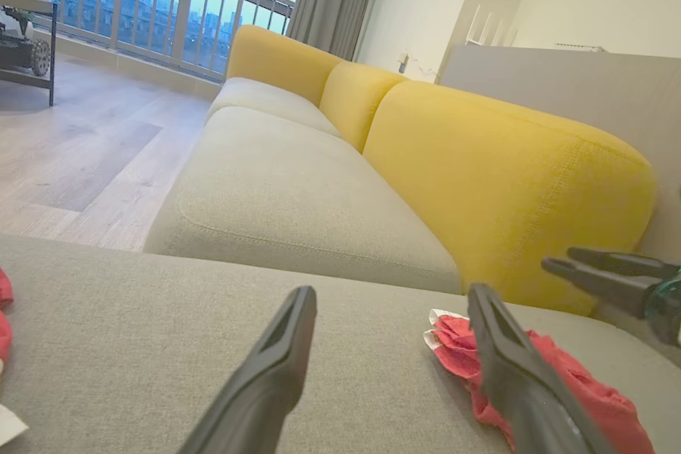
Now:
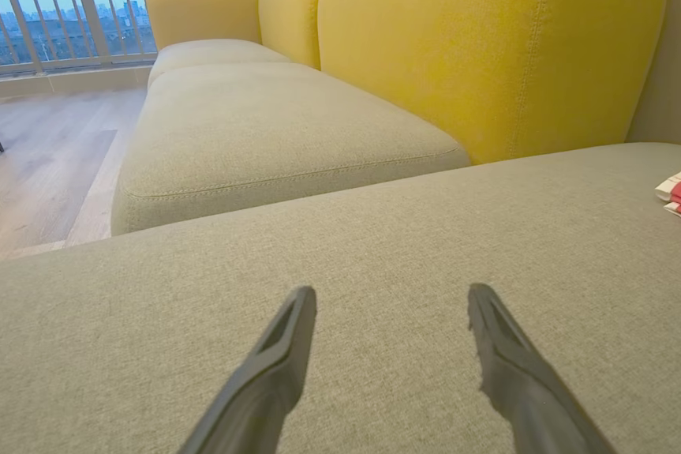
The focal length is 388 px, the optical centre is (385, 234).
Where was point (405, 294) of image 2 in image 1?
[389, 395]
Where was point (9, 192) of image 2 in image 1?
[44, 147]
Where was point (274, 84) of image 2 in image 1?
[322, 156]
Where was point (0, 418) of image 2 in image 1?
[88, 387]
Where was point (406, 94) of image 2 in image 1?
[427, 207]
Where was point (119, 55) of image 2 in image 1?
[189, 63]
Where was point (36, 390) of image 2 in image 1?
[116, 374]
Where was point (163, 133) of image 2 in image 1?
[222, 171]
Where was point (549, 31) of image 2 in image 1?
[556, 212]
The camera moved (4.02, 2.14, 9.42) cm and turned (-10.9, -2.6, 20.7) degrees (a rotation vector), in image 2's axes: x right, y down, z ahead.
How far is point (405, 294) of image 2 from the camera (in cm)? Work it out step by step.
Match in image 1: (389, 395)
Lens distortion: small
Without the rotation = (389, 395) rotated by (10.9, 2.6, -20.7) degrees = (447, 302)
Parallax in x = 447 - 405 = 42 px
Pixels from centre = 447 - 385 = 62 px
Depth = (focal length × move right - pixels from centre × move ahead) / parallax = (388 × 4.02 - 62 × 9.42) / 42 = (1559.76 - 584.04) / 42 = 975.72 / 42 = 23.2 cm
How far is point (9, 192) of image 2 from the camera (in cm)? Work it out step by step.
Match in image 1: (44, 147)
Lens distortion: too large to triangulate
Estimated depth ≈ 130.3 cm
